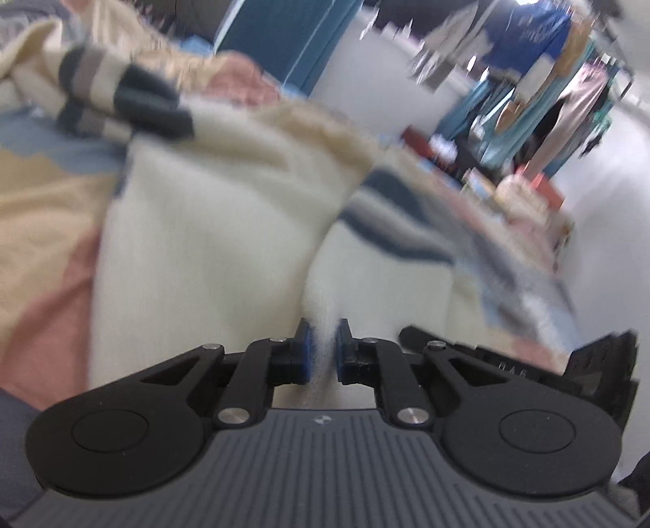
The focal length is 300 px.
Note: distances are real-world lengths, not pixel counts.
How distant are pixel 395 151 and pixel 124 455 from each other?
804mm

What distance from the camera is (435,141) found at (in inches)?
79.21

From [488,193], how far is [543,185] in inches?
21.34

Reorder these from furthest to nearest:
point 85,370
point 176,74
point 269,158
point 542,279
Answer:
1. point 542,279
2. point 176,74
3. point 269,158
4. point 85,370

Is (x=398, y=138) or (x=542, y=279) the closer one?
(x=542, y=279)

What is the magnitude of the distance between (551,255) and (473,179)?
74.1cm

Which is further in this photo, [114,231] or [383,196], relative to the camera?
[383,196]

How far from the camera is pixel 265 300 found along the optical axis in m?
0.223

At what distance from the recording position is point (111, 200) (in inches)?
8.17

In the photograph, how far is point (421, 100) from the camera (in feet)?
7.012

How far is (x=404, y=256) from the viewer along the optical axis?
353 millimetres

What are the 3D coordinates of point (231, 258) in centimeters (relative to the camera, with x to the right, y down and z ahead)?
(-7.4, 0.2, 23.2)

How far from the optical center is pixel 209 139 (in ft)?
1.044

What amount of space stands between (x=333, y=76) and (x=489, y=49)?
1156mm

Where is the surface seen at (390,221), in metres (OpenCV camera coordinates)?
(0.085, -0.044, 0.391)

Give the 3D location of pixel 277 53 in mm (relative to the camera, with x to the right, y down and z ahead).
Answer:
(-214, -898, 1120)

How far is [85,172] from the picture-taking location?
22.3 centimetres

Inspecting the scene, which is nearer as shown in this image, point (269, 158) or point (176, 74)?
point (269, 158)

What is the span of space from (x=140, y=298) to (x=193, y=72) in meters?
0.500

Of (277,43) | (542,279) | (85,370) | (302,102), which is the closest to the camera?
(85,370)

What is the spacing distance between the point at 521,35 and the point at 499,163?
2.536 feet

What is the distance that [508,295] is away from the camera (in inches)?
22.54

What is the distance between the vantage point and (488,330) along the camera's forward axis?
17.13 inches
